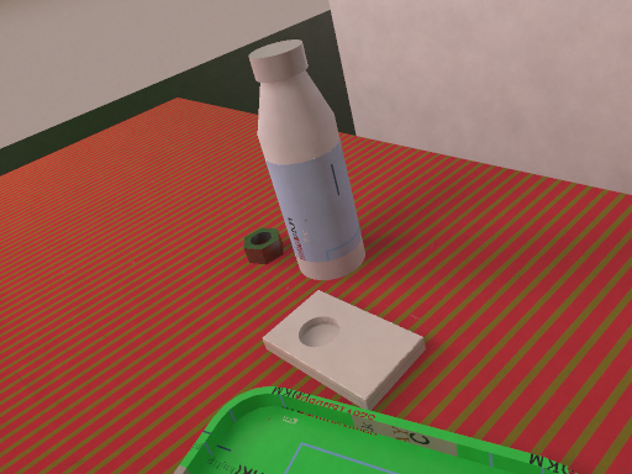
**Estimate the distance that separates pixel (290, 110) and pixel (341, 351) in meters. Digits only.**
0.131

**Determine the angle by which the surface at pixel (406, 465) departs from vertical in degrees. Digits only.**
90

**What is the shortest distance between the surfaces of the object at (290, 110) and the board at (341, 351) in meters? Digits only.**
0.020

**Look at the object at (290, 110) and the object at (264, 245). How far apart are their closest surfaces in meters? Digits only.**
0.016

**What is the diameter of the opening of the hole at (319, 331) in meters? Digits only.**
0.024

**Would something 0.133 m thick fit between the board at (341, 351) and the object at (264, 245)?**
No.

